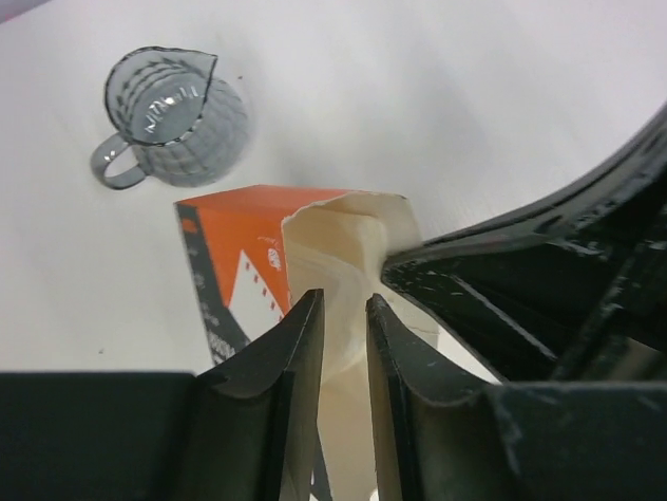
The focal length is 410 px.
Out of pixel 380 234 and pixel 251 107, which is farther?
pixel 251 107

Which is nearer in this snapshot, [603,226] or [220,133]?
[603,226]

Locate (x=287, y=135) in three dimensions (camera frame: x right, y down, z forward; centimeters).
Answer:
(-4.5, -11.2, 40.4)

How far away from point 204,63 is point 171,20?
129 mm

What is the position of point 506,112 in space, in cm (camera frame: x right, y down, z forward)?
(17.3, -13.8, 40.8)

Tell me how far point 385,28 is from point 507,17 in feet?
0.407

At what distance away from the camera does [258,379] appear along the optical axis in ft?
0.242

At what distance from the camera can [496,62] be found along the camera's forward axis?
1.341 ft

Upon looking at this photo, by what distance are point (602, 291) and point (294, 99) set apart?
0.349m

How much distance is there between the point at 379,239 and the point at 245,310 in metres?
0.066

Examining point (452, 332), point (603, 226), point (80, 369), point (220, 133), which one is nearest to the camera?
point (603, 226)

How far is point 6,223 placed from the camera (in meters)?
0.397

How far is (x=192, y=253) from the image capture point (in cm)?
20.8

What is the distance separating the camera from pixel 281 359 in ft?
0.281

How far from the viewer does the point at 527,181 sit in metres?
0.406

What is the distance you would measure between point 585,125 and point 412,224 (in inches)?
13.77

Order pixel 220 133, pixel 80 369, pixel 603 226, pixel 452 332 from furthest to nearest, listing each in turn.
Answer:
1. pixel 80 369
2. pixel 220 133
3. pixel 452 332
4. pixel 603 226

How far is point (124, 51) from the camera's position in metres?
0.404

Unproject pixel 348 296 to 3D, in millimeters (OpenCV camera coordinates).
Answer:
(6, 19, 172)

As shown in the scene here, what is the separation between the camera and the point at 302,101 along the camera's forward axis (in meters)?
0.405

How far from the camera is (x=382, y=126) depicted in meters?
0.405

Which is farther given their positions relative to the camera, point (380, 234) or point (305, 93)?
point (305, 93)

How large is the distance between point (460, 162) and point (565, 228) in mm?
311
